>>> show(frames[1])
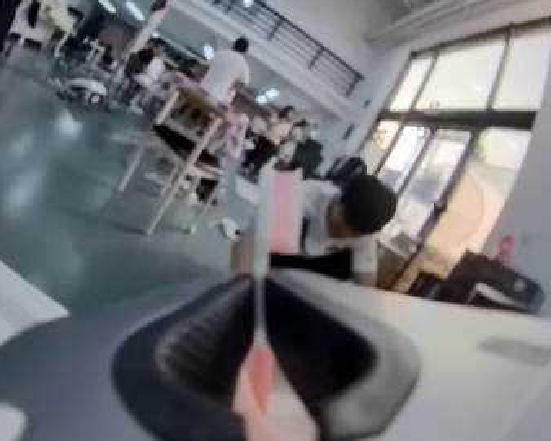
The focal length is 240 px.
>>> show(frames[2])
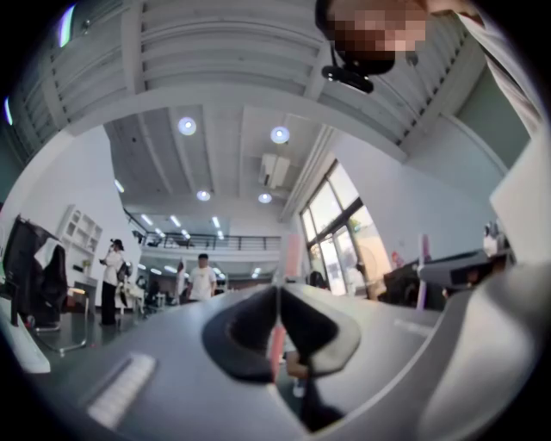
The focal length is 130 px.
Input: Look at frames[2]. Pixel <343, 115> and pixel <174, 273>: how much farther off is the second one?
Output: 510 cm
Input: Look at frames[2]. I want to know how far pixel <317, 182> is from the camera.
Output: 481 cm
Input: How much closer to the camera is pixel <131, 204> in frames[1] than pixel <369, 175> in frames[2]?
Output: 118 cm
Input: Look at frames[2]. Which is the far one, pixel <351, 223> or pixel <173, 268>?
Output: pixel <173, 268>
